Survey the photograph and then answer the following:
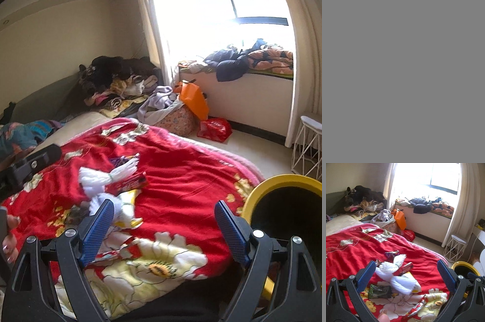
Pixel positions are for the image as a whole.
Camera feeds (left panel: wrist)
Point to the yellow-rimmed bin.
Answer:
[299,228]

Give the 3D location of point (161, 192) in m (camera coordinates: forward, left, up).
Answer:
(0.310, -0.001, -0.066)

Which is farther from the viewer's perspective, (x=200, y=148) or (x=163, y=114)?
(x=163, y=114)

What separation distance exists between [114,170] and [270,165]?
45.96 inches

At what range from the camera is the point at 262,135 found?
1.294 m

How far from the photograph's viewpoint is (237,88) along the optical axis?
124.1 cm

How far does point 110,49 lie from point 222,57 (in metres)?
1.903

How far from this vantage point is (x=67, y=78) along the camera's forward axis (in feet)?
5.551

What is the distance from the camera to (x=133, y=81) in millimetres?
1604

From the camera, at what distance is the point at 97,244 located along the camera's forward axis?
0.275ft

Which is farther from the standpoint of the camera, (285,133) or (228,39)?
(228,39)

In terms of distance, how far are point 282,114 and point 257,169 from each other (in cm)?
115.5

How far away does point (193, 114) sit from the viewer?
1546mm

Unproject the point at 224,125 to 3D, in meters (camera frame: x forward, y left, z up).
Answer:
(1.447, -0.646, 0.366)

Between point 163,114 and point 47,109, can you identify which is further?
point 47,109

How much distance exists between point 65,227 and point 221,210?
31.8 centimetres

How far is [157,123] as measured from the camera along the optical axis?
150.4 cm

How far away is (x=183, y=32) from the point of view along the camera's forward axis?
5.253 ft
